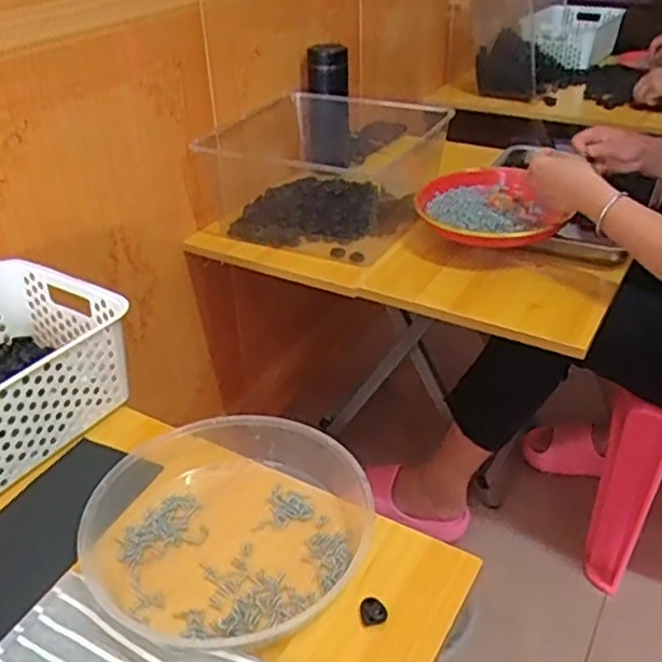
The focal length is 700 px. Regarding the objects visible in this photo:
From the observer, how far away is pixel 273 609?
529 millimetres

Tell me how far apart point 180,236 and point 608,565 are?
2.823ft

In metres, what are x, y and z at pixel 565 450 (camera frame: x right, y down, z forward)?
(0.445, 0.226, 1.330)

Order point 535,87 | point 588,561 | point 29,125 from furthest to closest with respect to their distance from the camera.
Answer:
point 535,87 → point 588,561 → point 29,125

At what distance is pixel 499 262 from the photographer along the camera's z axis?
99.6 centimetres

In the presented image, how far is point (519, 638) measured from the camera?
1.006 meters

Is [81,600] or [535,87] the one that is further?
[535,87]

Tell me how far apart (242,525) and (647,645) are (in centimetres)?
72.8

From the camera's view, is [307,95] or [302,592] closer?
[302,592]

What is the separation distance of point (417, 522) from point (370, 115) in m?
0.770

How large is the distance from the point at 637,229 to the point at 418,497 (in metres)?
0.592

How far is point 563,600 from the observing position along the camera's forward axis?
3.454 ft

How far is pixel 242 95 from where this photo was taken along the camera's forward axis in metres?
1.121

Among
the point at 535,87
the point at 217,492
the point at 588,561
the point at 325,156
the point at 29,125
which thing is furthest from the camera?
the point at 535,87

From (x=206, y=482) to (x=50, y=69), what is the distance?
51.3cm

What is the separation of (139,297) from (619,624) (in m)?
0.853

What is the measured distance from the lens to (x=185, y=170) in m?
1.047

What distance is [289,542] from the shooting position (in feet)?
1.900

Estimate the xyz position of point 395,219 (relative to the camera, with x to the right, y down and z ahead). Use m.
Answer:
(0.098, -0.171, 1.074)

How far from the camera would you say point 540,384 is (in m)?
1.117

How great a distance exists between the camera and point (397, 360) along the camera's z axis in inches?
49.94

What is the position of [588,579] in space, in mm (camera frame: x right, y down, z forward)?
(405, 392, 1105)
